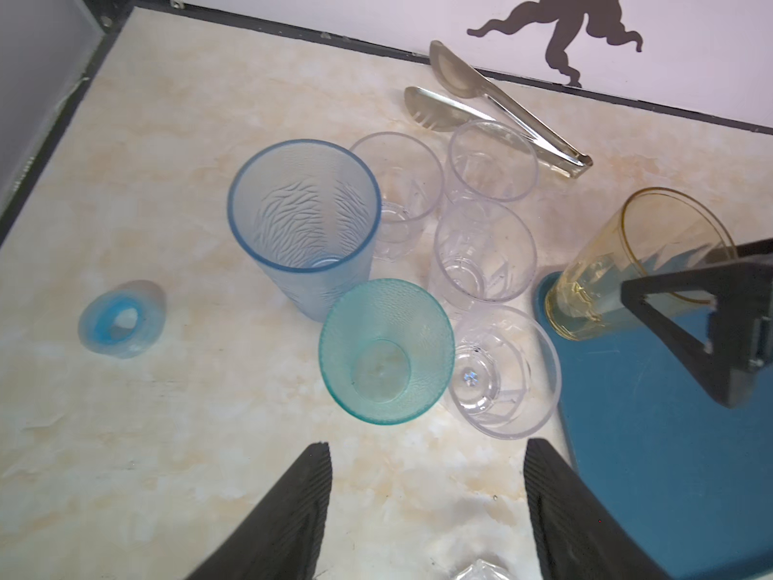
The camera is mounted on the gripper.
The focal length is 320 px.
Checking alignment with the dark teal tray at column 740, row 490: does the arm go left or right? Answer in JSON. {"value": "right"}
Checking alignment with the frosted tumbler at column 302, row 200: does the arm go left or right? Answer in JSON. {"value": "left"}
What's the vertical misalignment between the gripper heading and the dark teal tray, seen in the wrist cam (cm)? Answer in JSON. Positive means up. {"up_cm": -21.8}
